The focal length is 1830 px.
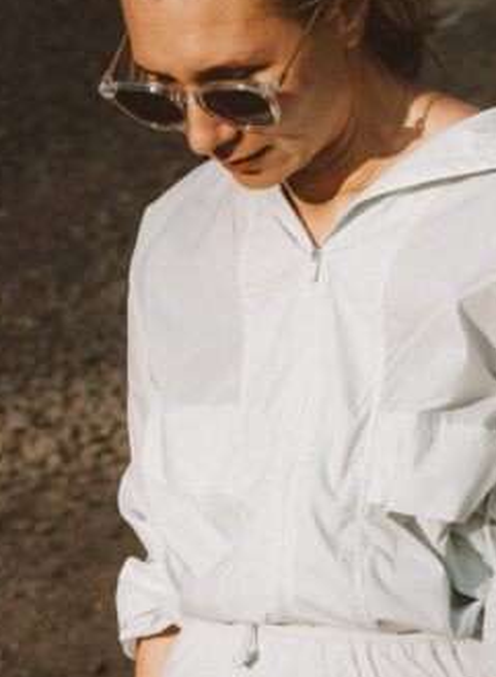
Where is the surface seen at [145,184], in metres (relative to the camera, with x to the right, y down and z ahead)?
(-0.49, -0.74, 8.96)

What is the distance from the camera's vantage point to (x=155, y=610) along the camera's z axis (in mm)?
1952

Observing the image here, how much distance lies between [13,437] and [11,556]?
85 centimetres

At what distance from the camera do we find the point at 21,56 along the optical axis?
444 inches

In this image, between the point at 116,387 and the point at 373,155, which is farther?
the point at 116,387

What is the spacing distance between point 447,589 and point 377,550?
8 centimetres

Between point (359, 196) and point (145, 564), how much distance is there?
0.50 meters

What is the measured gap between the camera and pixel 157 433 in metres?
1.90

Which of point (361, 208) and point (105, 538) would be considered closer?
point (361, 208)

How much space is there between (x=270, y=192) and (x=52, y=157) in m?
7.59

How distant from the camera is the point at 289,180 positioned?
1904mm

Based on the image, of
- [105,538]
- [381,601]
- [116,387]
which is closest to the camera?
[381,601]

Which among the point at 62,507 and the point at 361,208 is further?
the point at 62,507

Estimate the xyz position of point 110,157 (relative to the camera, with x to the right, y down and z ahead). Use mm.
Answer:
(-693, -910, 9417)

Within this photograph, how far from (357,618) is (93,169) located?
25.0 ft

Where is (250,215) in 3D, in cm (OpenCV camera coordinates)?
(0, -12, 187)

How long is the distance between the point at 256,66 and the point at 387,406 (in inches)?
13.6

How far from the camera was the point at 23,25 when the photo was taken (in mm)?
12017

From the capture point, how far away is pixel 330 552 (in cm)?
170

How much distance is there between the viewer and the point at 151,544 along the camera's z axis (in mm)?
1942

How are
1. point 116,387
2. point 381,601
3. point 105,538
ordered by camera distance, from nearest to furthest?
point 381,601 → point 105,538 → point 116,387

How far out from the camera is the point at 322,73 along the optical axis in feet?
5.91

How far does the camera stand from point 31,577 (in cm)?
531
